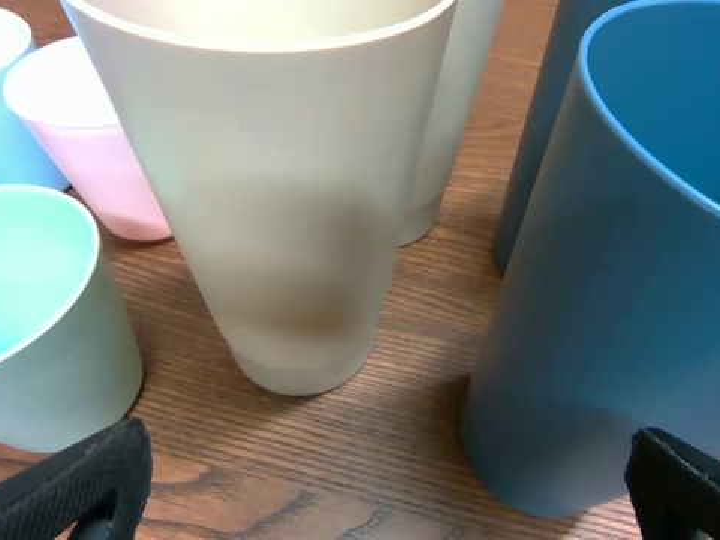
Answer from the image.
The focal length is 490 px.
Operator: What is the remaining forward travel for the fingers to reach the cup at (26, 366)? (in cm) A rough figure will do. Number only.
Robot: 4
Operator: For alignment with the cup at (26, 366), what lateral step should the arm take? (in cm) A rough figure will do.
Robot: left by 10
